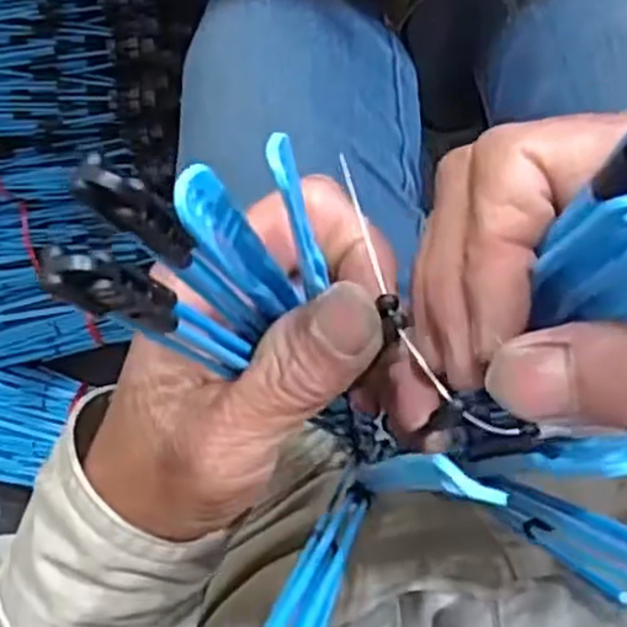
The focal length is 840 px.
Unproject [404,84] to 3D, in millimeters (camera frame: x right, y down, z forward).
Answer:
(50, -126, 460)

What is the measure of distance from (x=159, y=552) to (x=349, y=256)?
0.10m

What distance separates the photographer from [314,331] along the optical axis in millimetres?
189

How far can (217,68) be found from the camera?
17.22 inches

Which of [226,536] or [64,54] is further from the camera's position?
[64,54]

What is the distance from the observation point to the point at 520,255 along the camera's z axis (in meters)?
0.17

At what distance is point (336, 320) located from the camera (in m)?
0.19

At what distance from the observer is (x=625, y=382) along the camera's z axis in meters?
0.16

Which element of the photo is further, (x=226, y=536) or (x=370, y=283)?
(x=226, y=536)

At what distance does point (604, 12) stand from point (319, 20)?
13.9 cm

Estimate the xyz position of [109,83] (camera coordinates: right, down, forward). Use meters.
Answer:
(-0.161, -0.182, 0.640)

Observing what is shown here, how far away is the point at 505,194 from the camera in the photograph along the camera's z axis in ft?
0.57

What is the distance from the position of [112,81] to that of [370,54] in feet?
0.91

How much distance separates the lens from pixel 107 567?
23.1cm

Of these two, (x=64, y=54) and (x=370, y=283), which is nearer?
(x=370, y=283)

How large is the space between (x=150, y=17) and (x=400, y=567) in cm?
50.3

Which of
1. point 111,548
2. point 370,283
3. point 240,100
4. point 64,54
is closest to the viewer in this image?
point 370,283

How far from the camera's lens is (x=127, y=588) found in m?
0.23

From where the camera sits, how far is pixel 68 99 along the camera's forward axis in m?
0.64

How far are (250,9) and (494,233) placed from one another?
307mm

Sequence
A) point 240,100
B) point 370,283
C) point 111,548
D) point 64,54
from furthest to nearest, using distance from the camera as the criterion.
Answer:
point 64,54
point 240,100
point 111,548
point 370,283

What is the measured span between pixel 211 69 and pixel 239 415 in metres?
0.29

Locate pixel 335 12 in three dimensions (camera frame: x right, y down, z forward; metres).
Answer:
(0.012, -0.158, 0.435)
